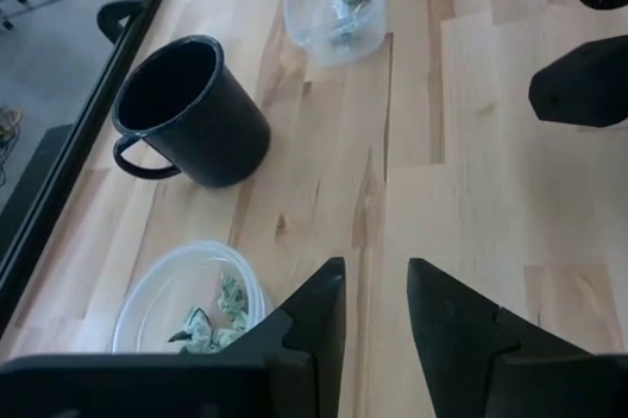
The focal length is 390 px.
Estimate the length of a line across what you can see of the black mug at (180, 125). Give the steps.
Real size: about 11.9 cm
Edge pixels: (142, 62), (219, 187)
Apparent size = sqrt((219 - 142)^2 + (187 - 62)^2) = 147 px
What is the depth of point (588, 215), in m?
0.232
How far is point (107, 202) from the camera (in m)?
0.394
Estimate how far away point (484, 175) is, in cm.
26.7
